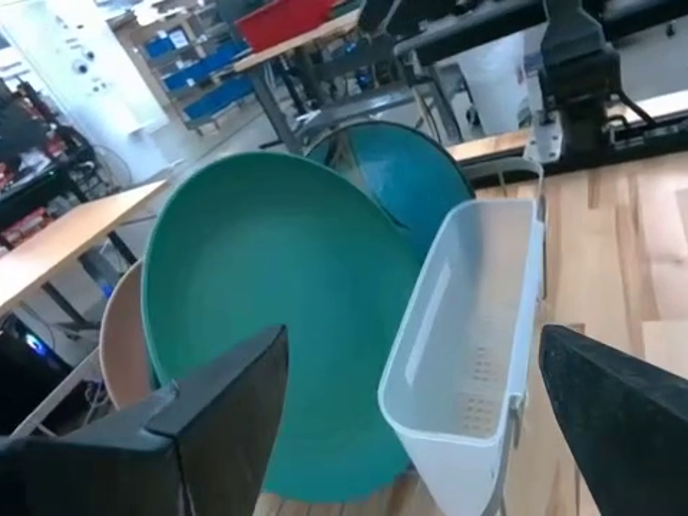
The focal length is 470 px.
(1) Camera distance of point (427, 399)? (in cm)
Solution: 26.9 centimeters.
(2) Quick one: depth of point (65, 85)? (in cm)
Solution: 441.3 centimeters.
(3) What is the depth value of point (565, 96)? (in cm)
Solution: 53.9 centimeters.
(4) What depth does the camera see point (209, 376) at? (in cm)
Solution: 7.9 centimeters.
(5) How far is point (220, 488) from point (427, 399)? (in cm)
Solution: 21.5 centimeters.
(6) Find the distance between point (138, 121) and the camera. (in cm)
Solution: 484.9 centimeters.
